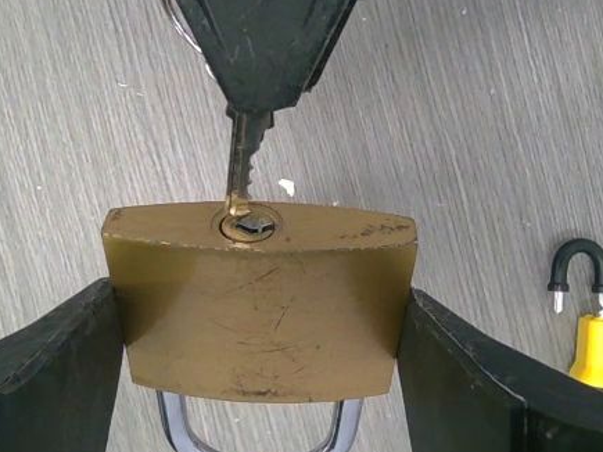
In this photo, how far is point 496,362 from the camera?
0.097 meters

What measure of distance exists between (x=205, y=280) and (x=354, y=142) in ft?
0.700

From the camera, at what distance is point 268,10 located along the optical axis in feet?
0.313

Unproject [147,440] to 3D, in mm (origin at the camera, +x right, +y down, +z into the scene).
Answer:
(-87, 121, 334)

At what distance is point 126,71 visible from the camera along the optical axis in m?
0.322

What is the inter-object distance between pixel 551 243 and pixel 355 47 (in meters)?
0.150

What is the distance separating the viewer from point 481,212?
329mm

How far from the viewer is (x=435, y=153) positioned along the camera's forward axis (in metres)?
0.327

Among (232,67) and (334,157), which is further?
(334,157)

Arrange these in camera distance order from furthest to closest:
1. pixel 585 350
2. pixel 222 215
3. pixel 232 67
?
pixel 585 350 → pixel 222 215 → pixel 232 67

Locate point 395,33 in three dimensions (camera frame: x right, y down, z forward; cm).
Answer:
(5.0, -10.3, 32.3)

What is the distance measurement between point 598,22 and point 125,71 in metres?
0.254

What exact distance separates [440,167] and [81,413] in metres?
0.254

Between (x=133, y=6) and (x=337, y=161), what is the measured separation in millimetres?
138

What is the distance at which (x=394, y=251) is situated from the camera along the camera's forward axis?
126 millimetres

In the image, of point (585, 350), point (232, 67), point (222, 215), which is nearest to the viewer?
point (232, 67)

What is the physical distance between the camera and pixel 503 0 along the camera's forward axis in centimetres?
32.3

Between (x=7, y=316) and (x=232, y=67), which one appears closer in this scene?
(x=232, y=67)

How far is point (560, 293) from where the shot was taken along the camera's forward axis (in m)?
0.315

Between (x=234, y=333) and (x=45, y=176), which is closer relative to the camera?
(x=234, y=333)

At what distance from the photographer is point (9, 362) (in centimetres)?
9.1

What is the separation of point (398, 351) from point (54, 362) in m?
0.083

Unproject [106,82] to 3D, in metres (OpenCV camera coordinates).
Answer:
(-0.107, -0.078, 0.322)
